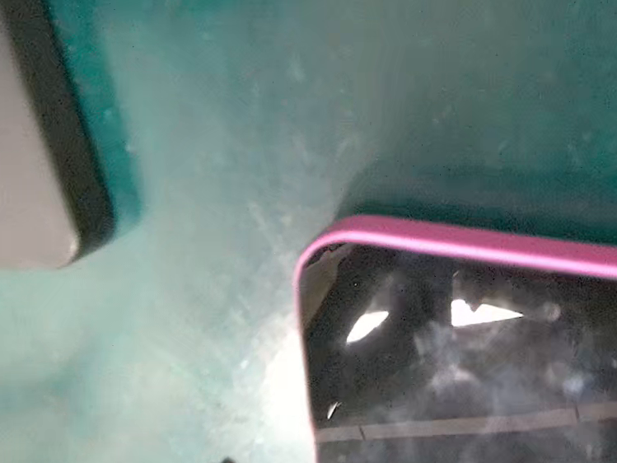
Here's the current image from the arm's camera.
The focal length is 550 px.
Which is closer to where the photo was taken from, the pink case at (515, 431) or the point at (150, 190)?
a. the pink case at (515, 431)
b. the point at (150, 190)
a
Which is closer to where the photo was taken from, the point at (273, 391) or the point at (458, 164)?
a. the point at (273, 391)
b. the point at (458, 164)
b
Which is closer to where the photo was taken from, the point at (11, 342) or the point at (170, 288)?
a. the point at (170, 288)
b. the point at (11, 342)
a
